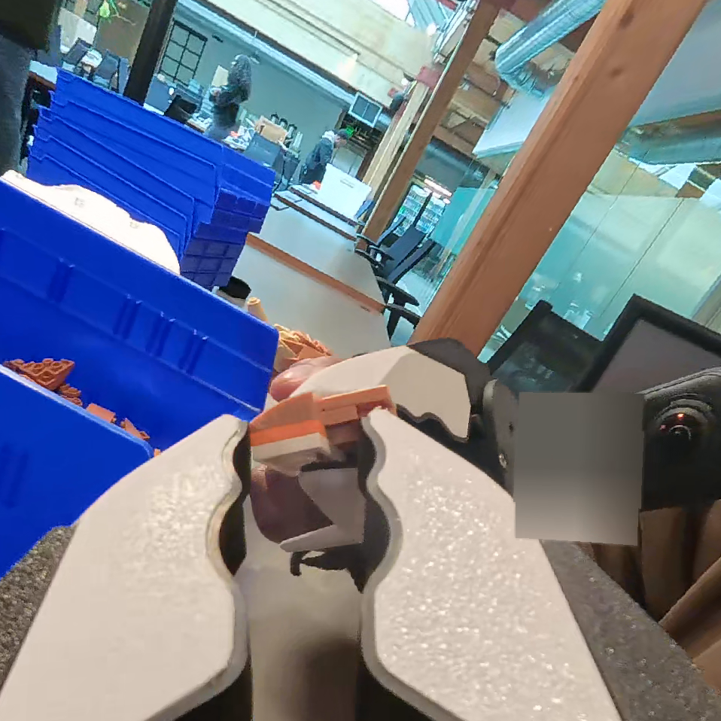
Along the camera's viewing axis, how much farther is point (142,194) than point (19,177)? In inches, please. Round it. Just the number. 9
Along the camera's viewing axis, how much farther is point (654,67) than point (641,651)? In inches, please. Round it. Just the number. 65
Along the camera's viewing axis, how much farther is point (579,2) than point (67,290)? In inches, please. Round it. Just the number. 158
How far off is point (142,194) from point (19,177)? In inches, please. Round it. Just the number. 10
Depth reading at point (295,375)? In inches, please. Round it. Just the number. 9
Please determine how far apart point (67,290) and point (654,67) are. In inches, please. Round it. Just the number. 68
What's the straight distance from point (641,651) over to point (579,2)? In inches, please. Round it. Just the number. 196
